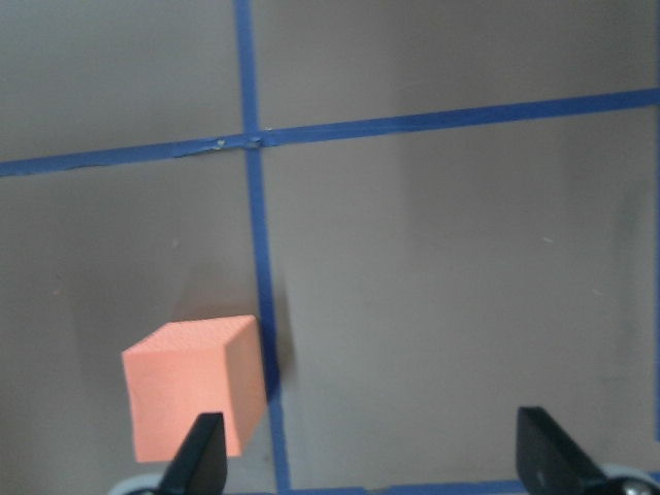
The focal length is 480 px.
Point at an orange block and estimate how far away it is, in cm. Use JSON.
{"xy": [193, 368], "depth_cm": 25.5}
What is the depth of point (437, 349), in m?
0.302
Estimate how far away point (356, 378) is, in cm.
30.8
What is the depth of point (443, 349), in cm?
30.1
